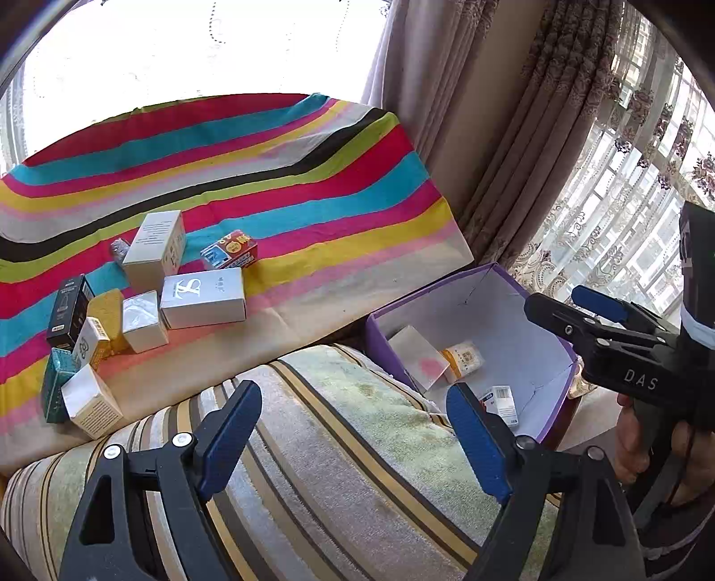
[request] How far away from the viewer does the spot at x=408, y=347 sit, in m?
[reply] I'd say 0.381 m.
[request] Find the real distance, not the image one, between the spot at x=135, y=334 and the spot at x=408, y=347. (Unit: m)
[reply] Roughly 0.335 m.
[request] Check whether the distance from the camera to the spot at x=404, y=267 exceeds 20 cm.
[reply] yep
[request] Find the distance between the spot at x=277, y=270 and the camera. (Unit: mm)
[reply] 314 mm or so.
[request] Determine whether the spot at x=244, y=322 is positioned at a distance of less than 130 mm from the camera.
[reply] nope
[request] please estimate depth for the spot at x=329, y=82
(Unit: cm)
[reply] Close to 58.8 cm.
